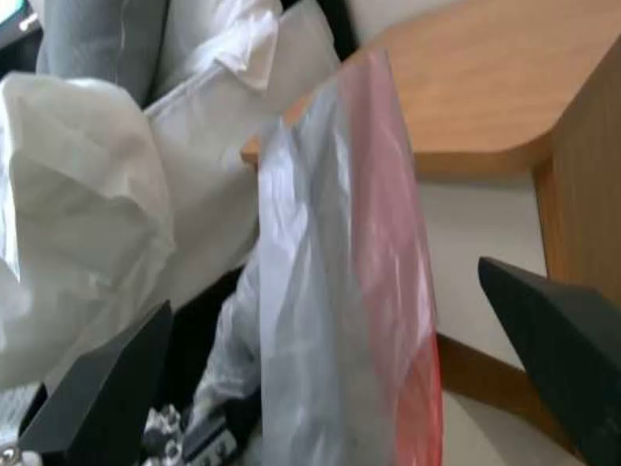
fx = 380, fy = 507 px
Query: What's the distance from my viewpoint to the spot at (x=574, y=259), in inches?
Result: 9.9 inches.
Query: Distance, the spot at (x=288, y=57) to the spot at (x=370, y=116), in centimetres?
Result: 53.0 centimetres.
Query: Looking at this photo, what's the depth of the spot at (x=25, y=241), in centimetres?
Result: 40.2 centimetres.
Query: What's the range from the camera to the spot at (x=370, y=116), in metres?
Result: 0.134 metres.
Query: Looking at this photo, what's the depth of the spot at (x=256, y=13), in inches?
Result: 24.2 inches.
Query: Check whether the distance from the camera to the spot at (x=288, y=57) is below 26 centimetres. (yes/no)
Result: No.
